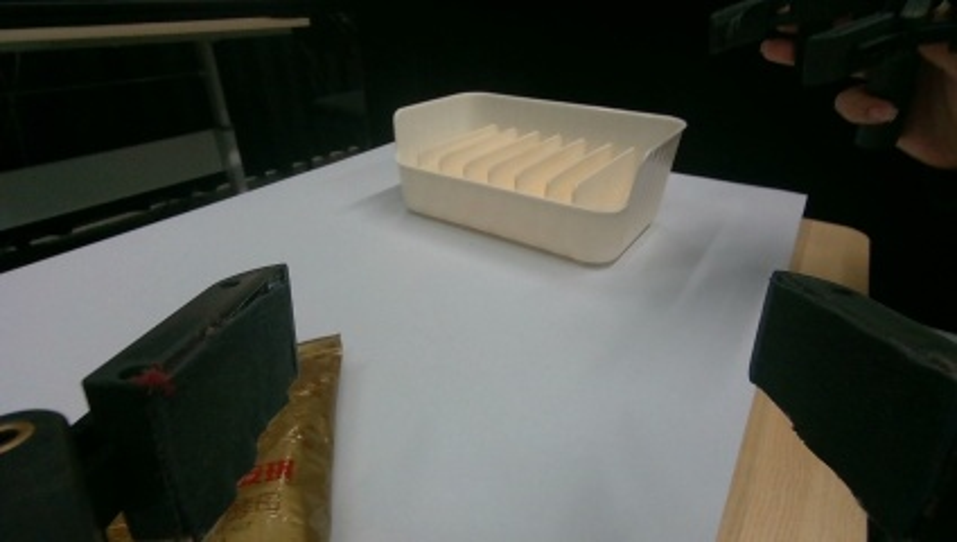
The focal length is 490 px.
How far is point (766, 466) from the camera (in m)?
0.228
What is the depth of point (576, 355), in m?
0.288
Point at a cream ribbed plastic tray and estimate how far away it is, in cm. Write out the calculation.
Location: (542, 172)
Edges: (397, 160), (662, 193)
Apparent size = sqrt((662 - 397)^2 + (193 - 160)^2) = 267 px
True size ≈ 23.9 cm
Depth = focal length * true size / apparent size = 490 * 23.9 / 267 = 43.9 cm
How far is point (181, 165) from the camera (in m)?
1.599
